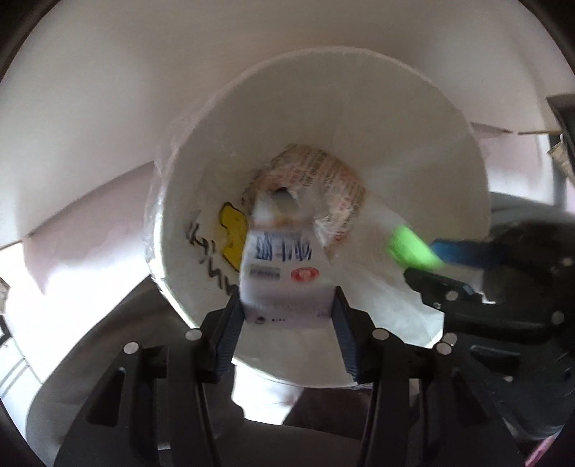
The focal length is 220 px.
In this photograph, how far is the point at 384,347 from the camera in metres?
0.07

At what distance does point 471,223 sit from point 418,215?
0.08 meters

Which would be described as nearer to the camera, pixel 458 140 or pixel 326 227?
pixel 458 140

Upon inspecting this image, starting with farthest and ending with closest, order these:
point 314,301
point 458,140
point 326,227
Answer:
point 326,227 → point 458,140 → point 314,301

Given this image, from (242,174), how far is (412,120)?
0.570ft

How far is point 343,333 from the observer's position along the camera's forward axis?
8.7 centimetres

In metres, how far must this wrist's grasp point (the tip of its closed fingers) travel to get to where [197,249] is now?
0.08

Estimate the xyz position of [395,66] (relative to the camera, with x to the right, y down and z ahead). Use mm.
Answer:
(67, -110, 95)

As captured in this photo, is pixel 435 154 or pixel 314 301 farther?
pixel 435 154

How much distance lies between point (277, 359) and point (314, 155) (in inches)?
12.01

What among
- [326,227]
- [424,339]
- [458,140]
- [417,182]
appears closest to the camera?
[458,140]

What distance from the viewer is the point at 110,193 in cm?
34.0

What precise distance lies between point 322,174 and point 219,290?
0.879 feet

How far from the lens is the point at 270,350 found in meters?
0.16

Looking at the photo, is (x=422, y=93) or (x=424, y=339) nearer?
(x=422, y=93)

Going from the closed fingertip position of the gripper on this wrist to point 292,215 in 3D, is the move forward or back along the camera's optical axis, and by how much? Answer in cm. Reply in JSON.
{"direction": "forward", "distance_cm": 2.9}

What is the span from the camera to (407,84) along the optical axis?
11.0 cm

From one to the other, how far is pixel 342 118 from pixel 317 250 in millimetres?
150

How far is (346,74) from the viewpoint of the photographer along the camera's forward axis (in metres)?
0.11

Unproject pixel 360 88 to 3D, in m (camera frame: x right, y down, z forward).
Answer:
(0.053, -0.113, 0.131)

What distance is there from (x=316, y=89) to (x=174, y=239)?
141 mm

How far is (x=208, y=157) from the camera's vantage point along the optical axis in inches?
5.06

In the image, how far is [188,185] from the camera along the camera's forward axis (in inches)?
4.69

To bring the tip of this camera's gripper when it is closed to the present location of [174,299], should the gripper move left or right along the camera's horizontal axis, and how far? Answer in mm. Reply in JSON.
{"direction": "left", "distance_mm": 71}

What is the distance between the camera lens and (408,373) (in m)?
0.05

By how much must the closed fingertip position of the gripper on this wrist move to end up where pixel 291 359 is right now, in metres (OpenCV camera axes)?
(0.001, 0.063, 0.030)

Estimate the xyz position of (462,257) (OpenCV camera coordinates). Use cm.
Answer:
(11.7, 1.3, 11.5)
